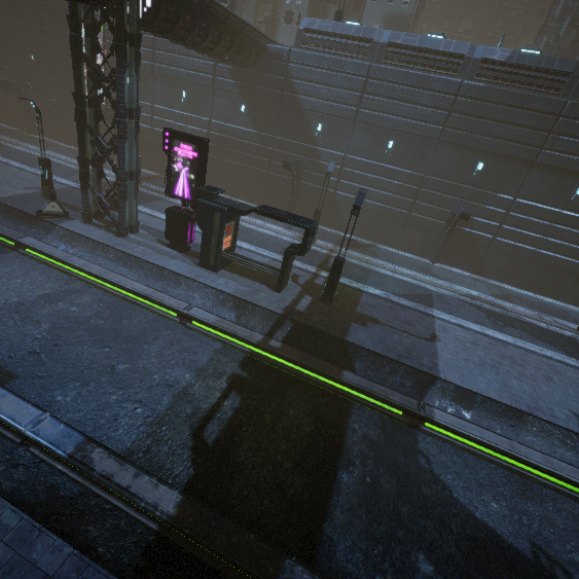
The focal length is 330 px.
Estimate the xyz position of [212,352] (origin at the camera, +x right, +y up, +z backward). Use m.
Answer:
(-3.13, -2.50, -13.34)

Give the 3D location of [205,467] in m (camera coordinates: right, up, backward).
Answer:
(-2.37, -4.94, -9.36)

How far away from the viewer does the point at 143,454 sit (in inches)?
365

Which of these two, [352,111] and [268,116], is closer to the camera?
[352,111]

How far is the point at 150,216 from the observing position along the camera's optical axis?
2137cm

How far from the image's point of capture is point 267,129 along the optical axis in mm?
26121

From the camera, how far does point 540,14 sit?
4549cm

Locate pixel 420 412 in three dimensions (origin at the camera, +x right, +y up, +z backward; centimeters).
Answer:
(463, -435, -1204)

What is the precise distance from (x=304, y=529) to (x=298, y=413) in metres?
3.52

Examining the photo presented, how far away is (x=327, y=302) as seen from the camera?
16.3 m

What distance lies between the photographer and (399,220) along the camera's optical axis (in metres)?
25.5

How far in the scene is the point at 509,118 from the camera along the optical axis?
68.1 ft

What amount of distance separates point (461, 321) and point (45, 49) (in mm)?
42610

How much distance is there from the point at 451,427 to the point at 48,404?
13074 millimetres

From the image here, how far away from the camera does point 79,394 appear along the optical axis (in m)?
10.4

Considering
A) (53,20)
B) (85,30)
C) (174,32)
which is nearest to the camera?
(85,30)

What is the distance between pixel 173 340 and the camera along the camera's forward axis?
43.9ft

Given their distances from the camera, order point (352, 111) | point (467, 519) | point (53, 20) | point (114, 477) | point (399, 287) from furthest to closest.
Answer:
point (53, 20)
point (352, 111)
point (399, 287)
point (467, 519)
point (114, 477)

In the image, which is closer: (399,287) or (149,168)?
(399,287)

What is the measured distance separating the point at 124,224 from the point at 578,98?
27.5 meters

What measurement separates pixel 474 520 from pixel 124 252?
17.5m

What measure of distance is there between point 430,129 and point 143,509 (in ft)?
83.1

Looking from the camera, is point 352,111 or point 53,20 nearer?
point 352,111
